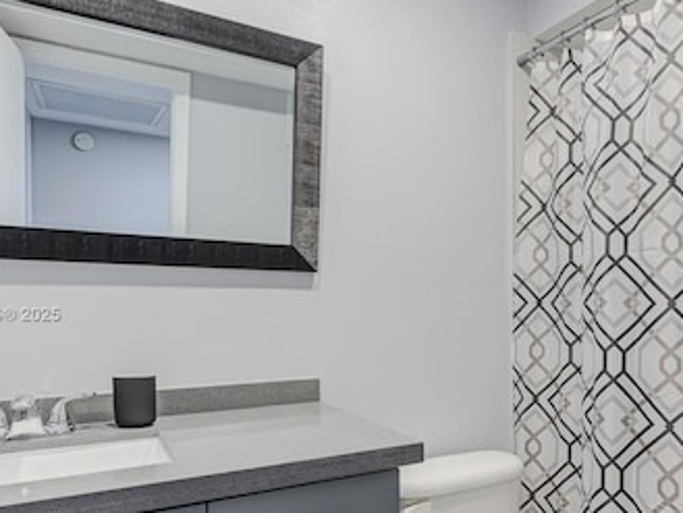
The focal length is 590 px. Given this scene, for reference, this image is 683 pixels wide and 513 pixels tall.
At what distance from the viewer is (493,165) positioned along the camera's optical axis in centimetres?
214

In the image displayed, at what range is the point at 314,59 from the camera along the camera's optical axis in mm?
1851

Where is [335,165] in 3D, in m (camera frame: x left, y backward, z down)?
(0.00, -1.89, -0.27)

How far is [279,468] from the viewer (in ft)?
3.62

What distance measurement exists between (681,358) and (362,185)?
1.08m

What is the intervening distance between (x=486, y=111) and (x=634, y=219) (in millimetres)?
755

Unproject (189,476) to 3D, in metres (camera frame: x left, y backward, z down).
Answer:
(0.25, -1.05, 0.38)

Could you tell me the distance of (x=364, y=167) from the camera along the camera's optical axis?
1926mm

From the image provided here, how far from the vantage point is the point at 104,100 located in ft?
5.41

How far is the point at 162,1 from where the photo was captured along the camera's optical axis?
174 centimetres

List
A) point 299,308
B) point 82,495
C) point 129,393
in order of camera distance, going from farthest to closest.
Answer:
point 299,308
point 129,393
point 82,495

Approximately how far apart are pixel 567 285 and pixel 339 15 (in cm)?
111

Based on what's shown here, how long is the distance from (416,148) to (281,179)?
487 millimetres

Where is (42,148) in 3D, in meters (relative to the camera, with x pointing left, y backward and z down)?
(0.67, -1.58, -0.24)

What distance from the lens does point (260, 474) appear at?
109 centimetres

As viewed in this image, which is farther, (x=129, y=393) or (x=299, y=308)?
(x=299, y=308)

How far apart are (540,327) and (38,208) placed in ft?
4.88

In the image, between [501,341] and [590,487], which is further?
[501,341]

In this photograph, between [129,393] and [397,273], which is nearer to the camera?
[129,393]

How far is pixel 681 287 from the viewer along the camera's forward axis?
4.67ft

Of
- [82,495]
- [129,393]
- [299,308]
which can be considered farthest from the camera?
[299,308]

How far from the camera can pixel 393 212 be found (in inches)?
76.8

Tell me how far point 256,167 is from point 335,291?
0.42 m
